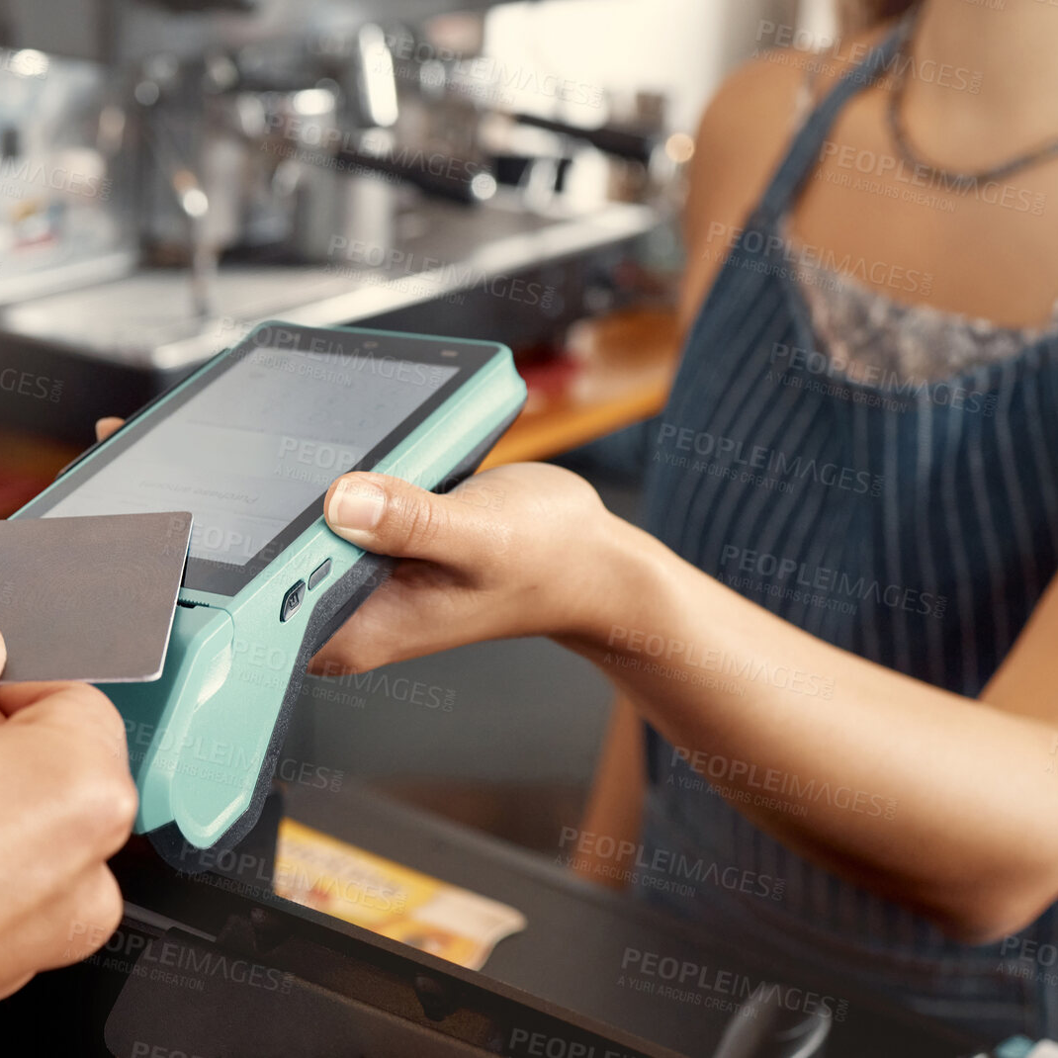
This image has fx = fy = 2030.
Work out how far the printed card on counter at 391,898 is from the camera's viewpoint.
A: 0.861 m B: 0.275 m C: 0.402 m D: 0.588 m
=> A
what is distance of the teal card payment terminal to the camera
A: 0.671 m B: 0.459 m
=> A
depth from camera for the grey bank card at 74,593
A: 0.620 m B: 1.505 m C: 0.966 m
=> A
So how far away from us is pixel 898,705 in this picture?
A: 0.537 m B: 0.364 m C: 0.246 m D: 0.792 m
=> D
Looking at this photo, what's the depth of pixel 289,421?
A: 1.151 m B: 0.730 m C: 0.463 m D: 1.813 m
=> B
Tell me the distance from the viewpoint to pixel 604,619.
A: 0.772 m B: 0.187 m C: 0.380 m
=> A
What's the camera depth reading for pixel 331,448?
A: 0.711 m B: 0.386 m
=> A
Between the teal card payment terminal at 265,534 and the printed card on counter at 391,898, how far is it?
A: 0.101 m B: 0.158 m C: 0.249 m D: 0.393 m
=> C
